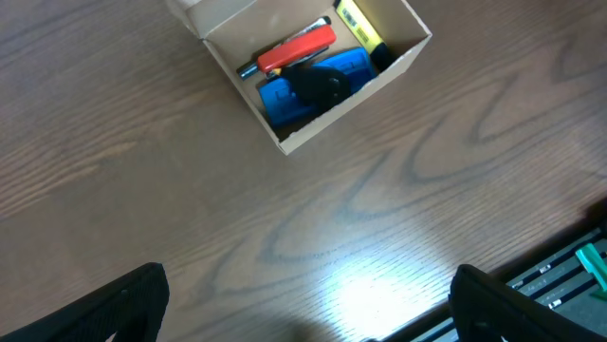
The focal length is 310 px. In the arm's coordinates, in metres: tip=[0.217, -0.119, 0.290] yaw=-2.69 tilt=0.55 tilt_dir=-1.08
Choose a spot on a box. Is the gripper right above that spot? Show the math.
Box: pixel (241, 27)
Where the gripper would land: (309, 219)
Gap right in the picture ≈ -0.074 m
Gap up in the picture ≈ 0.206 m
Picture right, in the arm's axes = (cos(yaw), sin(yaw)) = (cos(-2.69), sin(-2.69)) = (-0.900, -0.436)
Picture up, in the arm's axes = (-sin(yaw), cos(yaw)) = (0.436, -0.900)
Move = gap right · picture right + gap up · picture up = -0.074 · (-0.900, -0.436) + 0.206 · (0.436, -0.900) = (0.156, -0.153) m
Target = tip + move = (0.217, -0.119) + (0.156, -0.153) = (0.373, -0.272) m
Length of the move = √(0.156² + (-0.153)²) = 0.219 m
Lined up (within 0.02 m)? 0.219 ≥ 0.02, so no
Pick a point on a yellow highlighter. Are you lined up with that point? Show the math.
Yellow highlighter: pixel (372, 39)
Where the gripper would land: (309, 219)
Gap right in the picture ≈ 0.076 m
Gap up in the picture ≈ 0.226 m
Picture right, in the arm's axes = (cos(yaw), sin(yaw)) = (cos(-2.69), sin(-2.69)) = (-0.900, -0.436)
Picture up, in the arm's axes = (-sin(yaw), cos(yaw)) = (0.436, -0.900)
Move = gap right · picture right + gap up · picture up = 0.076 · (-0.900, -0.436) + 0.226 · (0.436, -0.900) = (0.030, -0.237) m
Target = tip + move = (0.217, -0.119) + (0.030, -0.237) = (0.247, -0.356) m
Length of the move = √(0.030² + (-0.237)²) = 0.239 m
Lined up (within 0.02 m)? 0.239 ≥ 0.02, so no
